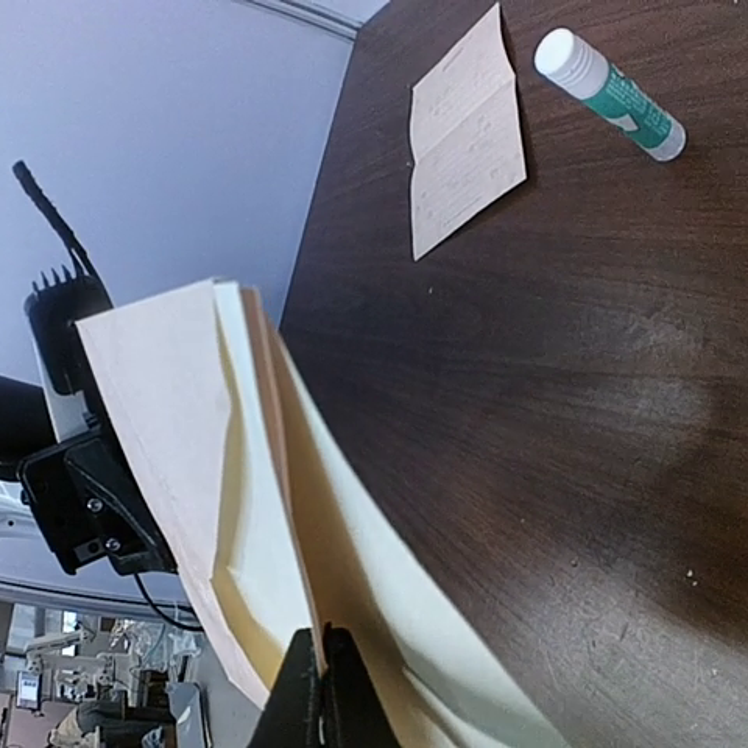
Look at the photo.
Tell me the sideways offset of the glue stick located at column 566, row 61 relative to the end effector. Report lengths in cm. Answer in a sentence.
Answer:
In the left-right direction, the glue stick located at column 566, row 61 is displaced from the claw by 9.9 centimeters to the right.
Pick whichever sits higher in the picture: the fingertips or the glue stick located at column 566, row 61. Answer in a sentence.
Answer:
In the picture, the glue stick located at column 566, row 61 appears higher than the fingertips.
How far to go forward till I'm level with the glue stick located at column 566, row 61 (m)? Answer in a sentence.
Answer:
The gripper's remaining advance to be level with the glue stick located at column 566, row 61 is 0.143 meters.
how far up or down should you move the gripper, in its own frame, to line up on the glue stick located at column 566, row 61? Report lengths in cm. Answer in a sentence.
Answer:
The TCP, moving up or down in the gripper's frame to center on the glue stick located at column 566, row 61, needs to go 13.2 centimeters up.
